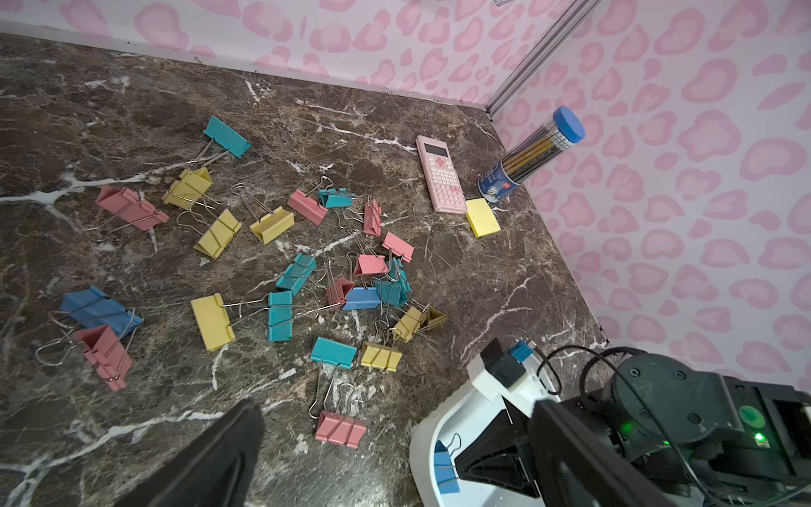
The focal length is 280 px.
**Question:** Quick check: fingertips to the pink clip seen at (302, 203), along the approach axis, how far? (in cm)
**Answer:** 31.6

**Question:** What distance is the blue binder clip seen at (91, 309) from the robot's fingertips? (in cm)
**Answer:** 30.2

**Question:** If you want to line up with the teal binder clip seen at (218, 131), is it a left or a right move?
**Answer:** left

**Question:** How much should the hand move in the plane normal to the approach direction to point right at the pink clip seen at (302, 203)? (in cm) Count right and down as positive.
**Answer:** (-12.8, 3.2)

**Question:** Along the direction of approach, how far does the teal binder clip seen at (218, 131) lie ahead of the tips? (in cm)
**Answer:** 33.9

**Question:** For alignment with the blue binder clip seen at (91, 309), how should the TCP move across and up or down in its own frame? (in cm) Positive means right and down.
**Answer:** (-26.3, 6.3)

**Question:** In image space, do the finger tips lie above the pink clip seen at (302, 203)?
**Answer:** no

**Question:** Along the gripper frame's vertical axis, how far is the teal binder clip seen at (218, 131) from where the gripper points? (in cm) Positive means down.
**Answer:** -5.3

